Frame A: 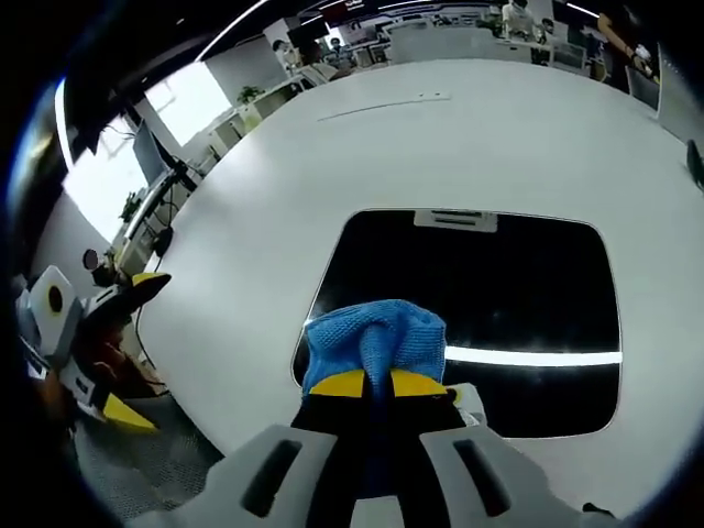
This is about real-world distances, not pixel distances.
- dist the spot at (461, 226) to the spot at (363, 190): 11.3 cm.
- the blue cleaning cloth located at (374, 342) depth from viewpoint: 10.6 cm.
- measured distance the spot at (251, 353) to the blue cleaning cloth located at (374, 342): 12.9 cm.
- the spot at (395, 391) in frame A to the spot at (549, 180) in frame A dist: 23.4 cm.
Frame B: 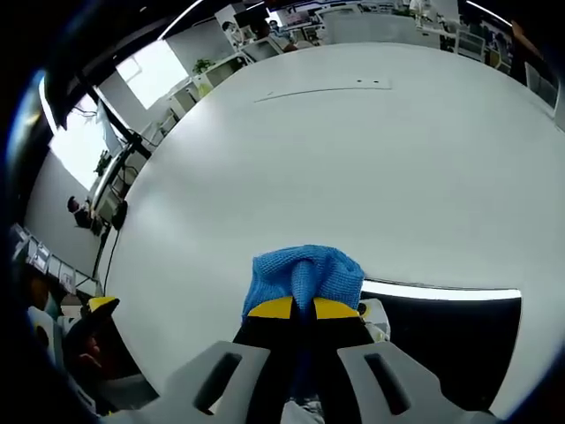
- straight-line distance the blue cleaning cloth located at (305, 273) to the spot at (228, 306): 9.7 cm.
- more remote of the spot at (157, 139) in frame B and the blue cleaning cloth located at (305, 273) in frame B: The spot at (157, 139) in frame B.
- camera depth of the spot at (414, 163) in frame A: 23.6 cm.
